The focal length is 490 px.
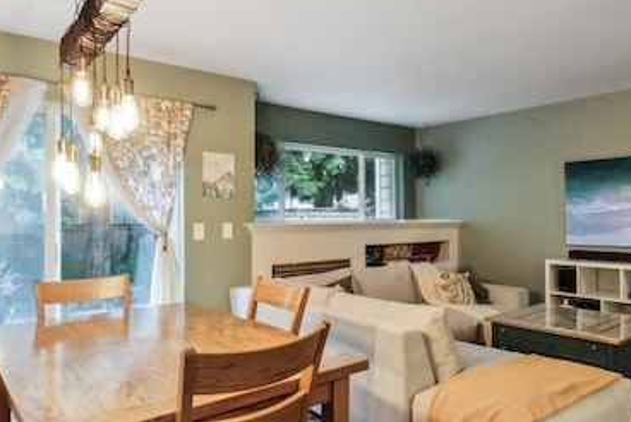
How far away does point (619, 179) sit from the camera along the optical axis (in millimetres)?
4343

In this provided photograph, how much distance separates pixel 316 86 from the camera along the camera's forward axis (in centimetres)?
422

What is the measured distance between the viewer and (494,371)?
2.46m

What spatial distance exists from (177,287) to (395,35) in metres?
2.23

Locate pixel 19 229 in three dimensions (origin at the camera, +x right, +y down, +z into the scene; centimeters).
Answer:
(-187, 11, 308)

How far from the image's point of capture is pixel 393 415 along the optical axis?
7.97ft

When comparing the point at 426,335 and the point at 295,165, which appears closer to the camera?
the point at 426,335

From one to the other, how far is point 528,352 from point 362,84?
8.05ft

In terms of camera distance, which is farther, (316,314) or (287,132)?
(287,132)

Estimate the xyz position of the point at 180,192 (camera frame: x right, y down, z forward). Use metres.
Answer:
(-0.99, -0.13, 3.60)

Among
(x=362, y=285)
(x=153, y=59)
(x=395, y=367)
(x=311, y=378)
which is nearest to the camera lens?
(x=311, y=378)

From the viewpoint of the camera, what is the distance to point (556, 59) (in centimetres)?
349

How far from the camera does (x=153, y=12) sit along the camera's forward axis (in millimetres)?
2695

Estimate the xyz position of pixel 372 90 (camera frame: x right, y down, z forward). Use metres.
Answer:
(0.51, -1.07, 4.33)

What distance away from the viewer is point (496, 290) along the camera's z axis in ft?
15.7

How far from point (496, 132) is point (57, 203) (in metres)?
4.28

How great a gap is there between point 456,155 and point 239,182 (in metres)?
2.89

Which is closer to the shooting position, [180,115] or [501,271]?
[180,115]

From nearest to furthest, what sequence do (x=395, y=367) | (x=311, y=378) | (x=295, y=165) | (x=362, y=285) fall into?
(x=311, y=378) < (x=395, y=367) < (x=362, y=285) < (x=295, y=165)

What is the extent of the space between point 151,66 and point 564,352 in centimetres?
345

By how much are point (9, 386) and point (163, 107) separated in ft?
7.85

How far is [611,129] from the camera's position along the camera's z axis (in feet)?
14.6

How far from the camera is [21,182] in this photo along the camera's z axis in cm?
310
